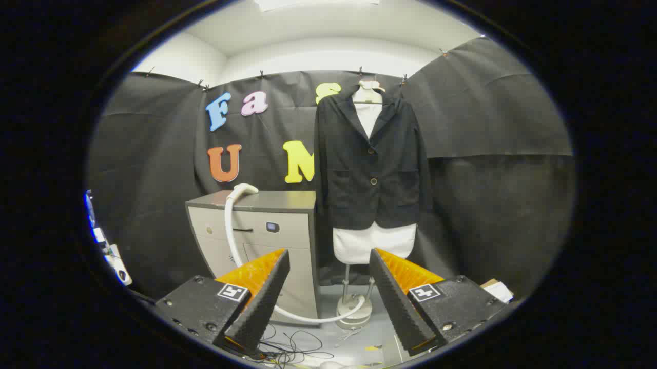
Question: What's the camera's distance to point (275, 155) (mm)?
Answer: about 1058 mm

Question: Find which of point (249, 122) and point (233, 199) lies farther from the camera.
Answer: point (249, 122)

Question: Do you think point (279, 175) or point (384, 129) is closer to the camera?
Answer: point (384, 129)

